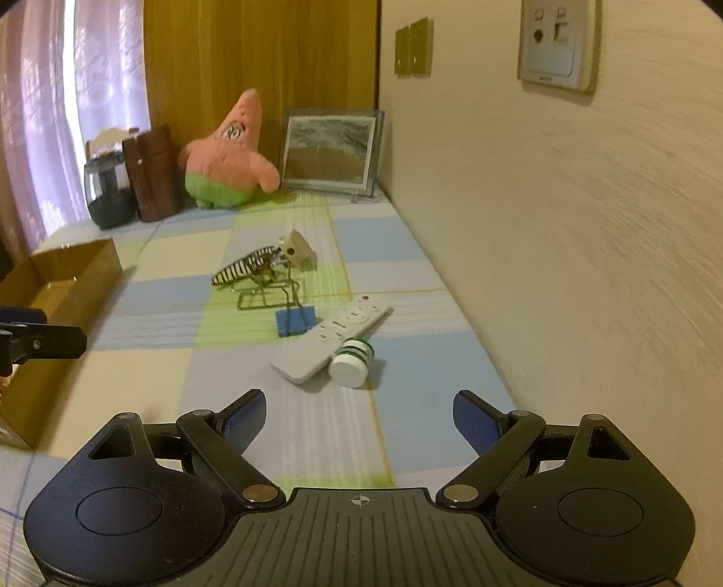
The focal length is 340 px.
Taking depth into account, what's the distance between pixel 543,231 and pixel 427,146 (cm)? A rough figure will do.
26 cm or so.
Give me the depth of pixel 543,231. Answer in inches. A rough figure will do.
Somewhere near 9 in.
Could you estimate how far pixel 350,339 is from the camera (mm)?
About 294 mm.
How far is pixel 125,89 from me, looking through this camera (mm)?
That's 1077 mm.
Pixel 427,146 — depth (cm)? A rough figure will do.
Roughly 43 cm.
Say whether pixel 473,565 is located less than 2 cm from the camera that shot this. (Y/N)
N
